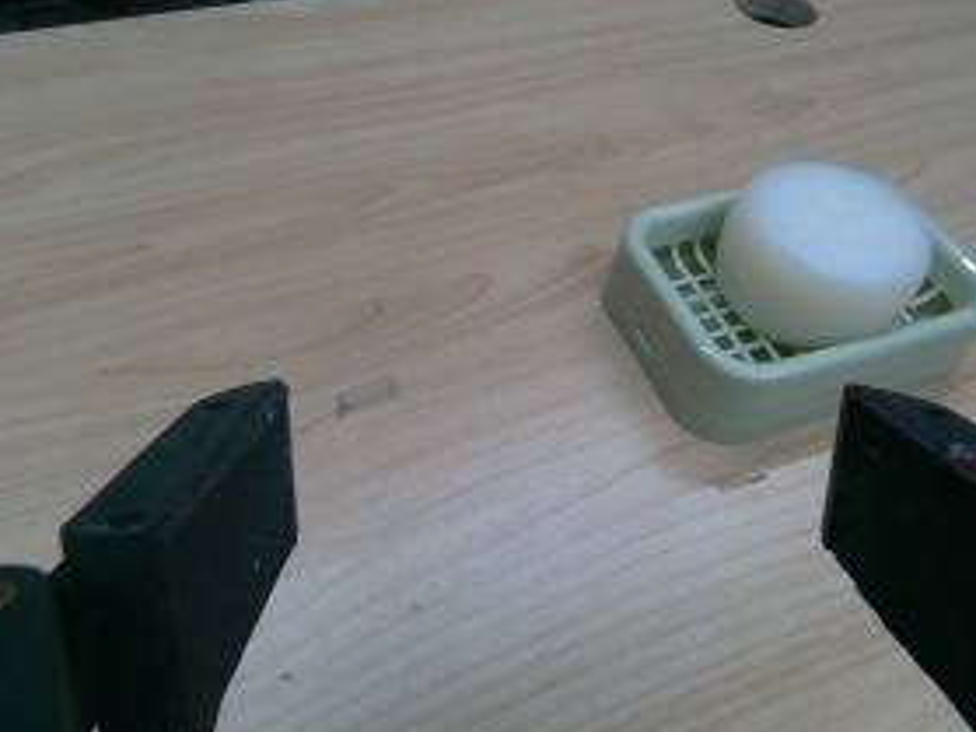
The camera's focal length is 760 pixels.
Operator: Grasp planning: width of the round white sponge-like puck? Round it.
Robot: About 7 centimeters.
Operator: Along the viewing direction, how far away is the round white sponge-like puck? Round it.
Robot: About 24 centimeters.
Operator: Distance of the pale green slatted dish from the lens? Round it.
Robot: About 25 centimeters.
